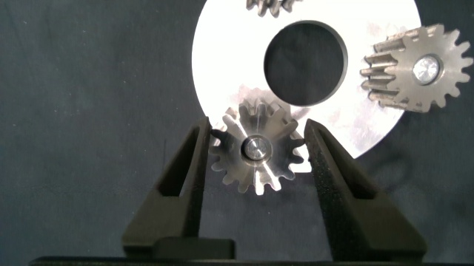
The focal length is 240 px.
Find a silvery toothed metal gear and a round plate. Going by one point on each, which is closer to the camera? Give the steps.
Silvery toothed metal gear: pixel (418, 63), depth ~ 11.8 cm
Round plate: pixel (234, 34), depth ~ 14.3 cm
Depths: 11.8 < 14.3
Closer to the camera: silvery toothed metal gear
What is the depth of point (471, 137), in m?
0.16
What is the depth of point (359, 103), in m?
0.15
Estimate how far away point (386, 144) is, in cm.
16.2
